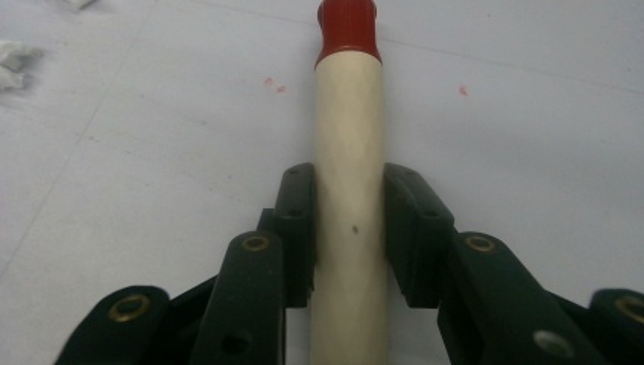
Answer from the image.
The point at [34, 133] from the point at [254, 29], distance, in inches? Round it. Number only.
4
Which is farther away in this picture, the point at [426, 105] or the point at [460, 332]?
point at [426, 105]
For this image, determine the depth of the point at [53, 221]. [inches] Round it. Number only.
4
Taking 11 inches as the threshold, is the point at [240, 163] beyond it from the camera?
nope
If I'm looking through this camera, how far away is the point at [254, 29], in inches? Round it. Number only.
6
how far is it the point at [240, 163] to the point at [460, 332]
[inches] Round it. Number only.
3
